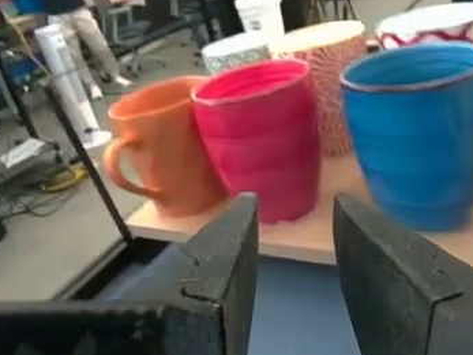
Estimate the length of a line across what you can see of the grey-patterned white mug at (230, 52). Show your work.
True size: about 6.5 cm
Edge pixels: (203, 60), (267, 42)
Size in pixels = sqrt((267 - 203)^2 + (60 - 42)^2) = 66 px
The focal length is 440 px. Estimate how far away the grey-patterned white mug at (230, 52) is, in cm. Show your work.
Depth = focal length * true size / size in pixels = 440 * 6.5 / 66 = 43.3 cm
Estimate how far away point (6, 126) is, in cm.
377.0
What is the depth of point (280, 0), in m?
3.63
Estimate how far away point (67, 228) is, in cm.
230.9
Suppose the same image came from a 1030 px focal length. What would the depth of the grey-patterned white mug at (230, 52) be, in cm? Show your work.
Depth = focal length * true size / size in pixels = 1030 * 6.5 / 66 = 101.4 cm
